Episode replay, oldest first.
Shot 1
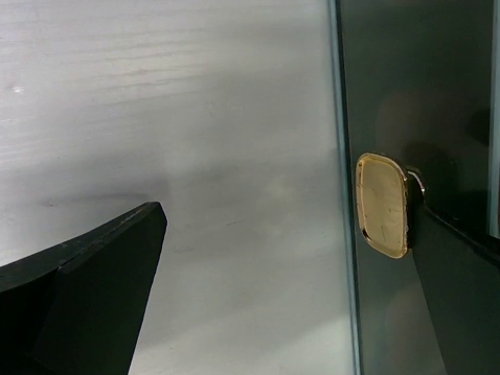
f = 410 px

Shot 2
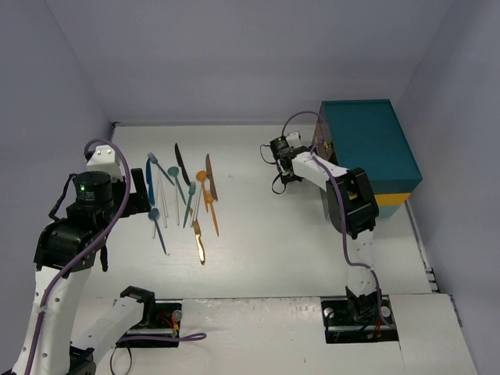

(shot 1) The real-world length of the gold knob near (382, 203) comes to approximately 3.8 cm.
